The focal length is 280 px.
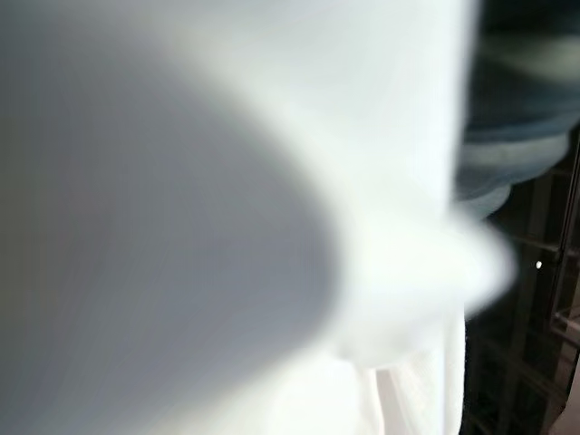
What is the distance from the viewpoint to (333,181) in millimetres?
104

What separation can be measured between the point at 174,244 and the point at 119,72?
0.043 meters

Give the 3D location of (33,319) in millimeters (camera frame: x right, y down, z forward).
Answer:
(-61, 20, 66)

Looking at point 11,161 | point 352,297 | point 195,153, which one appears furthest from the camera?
point 352,297

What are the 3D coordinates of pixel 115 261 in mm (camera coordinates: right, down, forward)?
(-46, 7, 72)

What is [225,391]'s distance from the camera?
0.282ft

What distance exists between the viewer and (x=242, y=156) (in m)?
0.085

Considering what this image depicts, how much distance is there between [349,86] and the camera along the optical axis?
9.4cm

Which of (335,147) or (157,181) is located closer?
(157,181)

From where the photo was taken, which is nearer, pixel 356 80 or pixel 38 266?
pixel 38 266

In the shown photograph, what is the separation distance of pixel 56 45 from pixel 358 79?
8.1 centimetres

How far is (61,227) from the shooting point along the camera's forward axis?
0.065 metres

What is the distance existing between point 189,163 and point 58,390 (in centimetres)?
6.4

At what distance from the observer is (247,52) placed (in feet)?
0.258

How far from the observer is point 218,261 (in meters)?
0.084

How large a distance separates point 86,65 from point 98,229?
0.037 m

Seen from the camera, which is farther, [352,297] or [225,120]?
[352,297]

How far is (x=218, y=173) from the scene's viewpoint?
0.083 metres

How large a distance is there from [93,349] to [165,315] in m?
0.018

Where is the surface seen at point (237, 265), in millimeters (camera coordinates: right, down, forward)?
(-18, 9, 86)

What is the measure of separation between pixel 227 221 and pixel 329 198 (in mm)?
39

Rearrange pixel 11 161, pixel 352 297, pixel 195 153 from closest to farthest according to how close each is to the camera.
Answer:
1. pixel 11 161
2. pixel 195 153
3. pixel 352 297

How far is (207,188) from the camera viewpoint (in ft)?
0.267
